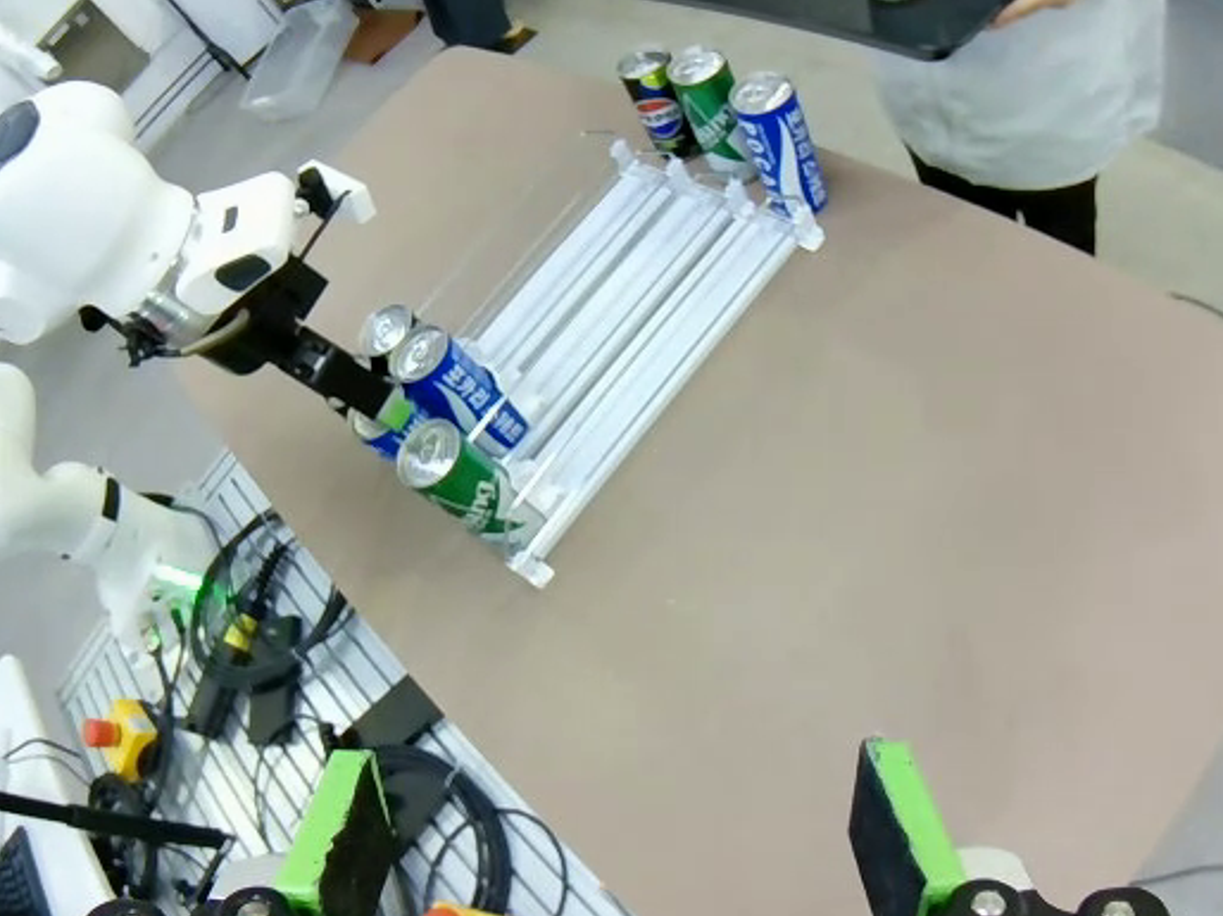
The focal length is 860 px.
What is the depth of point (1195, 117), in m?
1.589
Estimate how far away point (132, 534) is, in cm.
92.4
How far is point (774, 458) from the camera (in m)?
0.641
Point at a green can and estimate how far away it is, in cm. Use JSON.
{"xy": [438, 465], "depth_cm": 57.3}
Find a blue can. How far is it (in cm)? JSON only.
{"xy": [450, 386], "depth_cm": 63.5}
